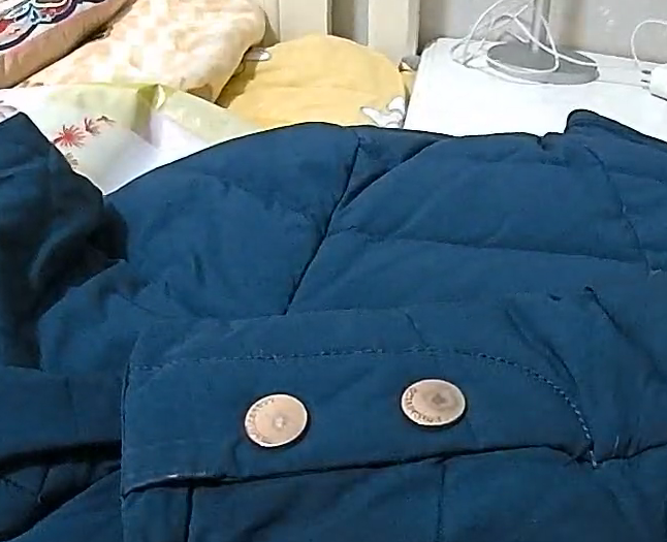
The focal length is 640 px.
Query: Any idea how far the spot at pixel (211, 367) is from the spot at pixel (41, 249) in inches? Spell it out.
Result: Three inches.
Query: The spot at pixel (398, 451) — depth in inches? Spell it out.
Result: Five inches.
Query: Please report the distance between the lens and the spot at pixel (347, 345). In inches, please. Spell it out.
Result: Five inches.
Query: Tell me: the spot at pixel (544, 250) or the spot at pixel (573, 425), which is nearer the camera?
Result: The spot at pixel (573, 425).
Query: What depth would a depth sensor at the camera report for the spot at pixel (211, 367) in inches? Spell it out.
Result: Five inches.
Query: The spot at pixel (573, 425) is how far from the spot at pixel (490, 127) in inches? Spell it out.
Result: Twenty-three inches.
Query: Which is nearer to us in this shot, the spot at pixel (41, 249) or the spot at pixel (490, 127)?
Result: The spot at pixel (41, 249).
